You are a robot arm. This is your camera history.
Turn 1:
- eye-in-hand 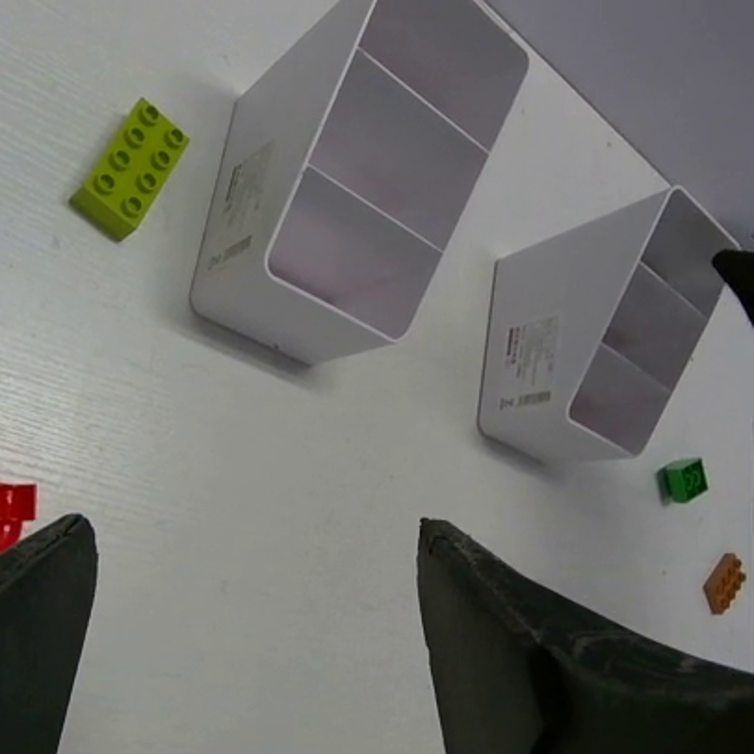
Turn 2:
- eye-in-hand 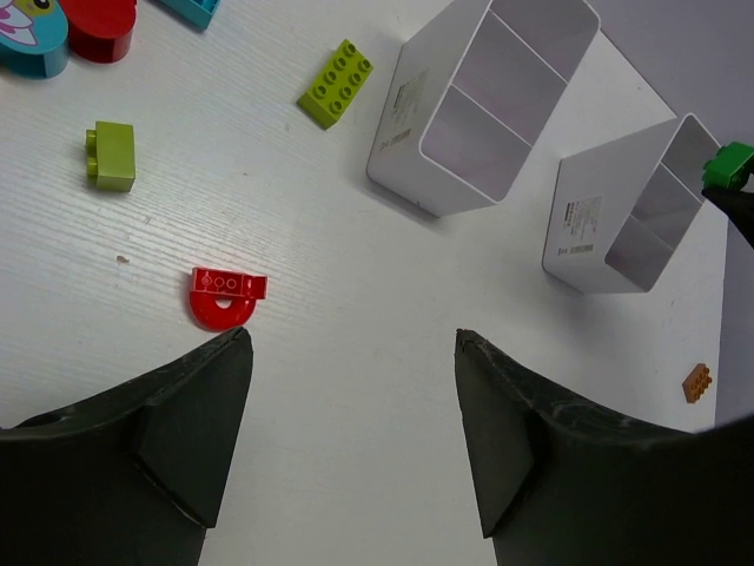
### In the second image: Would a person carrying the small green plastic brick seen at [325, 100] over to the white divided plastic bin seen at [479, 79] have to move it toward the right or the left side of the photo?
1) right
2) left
1) right

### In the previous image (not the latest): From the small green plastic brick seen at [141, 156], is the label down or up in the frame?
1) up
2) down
2) down

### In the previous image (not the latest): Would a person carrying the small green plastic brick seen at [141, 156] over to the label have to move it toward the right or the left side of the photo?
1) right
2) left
1) right

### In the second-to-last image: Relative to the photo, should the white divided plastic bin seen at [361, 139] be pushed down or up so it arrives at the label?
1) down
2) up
1) down

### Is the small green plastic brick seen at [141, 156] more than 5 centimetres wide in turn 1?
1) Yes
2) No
2) No

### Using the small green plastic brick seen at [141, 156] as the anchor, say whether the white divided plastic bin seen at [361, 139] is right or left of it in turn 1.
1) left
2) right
2) right

